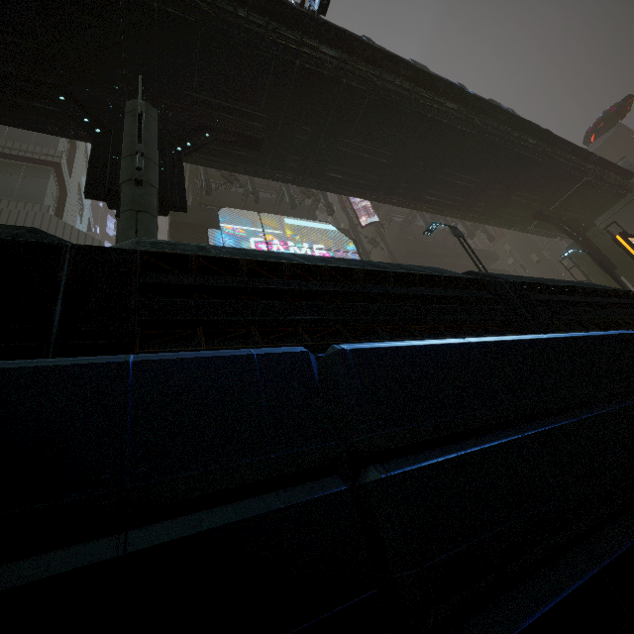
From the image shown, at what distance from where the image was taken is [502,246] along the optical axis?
1454 inches

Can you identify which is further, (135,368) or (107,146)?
(107,146)

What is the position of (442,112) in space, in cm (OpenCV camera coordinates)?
(532, -869, 1347)

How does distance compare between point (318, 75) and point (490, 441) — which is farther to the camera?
point (318, 75)

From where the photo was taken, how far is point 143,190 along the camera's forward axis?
6.81 m

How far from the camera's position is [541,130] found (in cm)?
1645

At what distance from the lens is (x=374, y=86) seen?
461 inches

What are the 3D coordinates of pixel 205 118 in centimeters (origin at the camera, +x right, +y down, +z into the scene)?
(-379, -675, 1077)

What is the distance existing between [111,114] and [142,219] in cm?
499

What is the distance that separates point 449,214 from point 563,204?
8.03 meters

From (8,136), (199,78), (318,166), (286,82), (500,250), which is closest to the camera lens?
(199,78)

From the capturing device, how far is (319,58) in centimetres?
1070

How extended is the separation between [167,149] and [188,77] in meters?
2.77

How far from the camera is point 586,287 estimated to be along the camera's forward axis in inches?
280

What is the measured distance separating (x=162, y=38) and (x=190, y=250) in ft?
31.8

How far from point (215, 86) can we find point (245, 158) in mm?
2652

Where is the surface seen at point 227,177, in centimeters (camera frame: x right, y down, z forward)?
(-527, -818, 1862)

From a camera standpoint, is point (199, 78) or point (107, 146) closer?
point (107, 146)

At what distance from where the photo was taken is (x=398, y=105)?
12.5 meters

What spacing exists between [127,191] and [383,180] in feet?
39.6

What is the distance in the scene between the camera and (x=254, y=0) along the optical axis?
952 cm

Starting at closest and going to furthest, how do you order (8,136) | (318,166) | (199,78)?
(199,78), (318,166), (8,136)

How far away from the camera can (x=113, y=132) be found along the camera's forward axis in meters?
8.50
